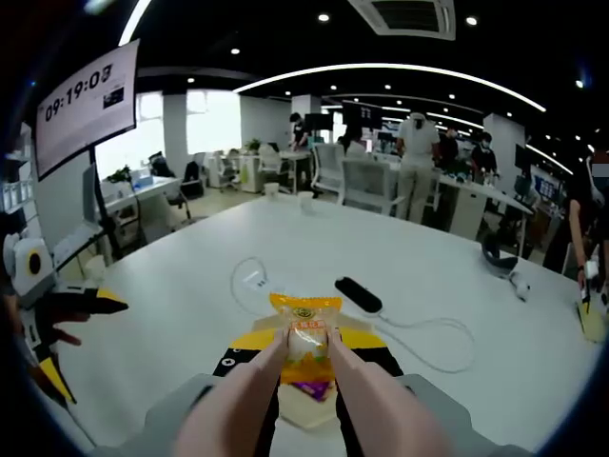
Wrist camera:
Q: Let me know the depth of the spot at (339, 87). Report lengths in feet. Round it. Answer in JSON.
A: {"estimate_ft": 15}
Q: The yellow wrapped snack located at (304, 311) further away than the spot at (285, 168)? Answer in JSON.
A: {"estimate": false}
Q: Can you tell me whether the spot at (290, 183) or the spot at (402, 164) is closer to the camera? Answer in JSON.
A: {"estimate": "spot at (402, 164)"}
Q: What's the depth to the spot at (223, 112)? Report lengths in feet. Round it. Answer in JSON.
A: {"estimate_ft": 14}
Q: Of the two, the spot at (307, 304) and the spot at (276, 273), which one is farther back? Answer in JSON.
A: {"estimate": "spot at (276, 273)"}
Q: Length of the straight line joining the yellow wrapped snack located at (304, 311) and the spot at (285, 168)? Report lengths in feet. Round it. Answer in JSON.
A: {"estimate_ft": 13}
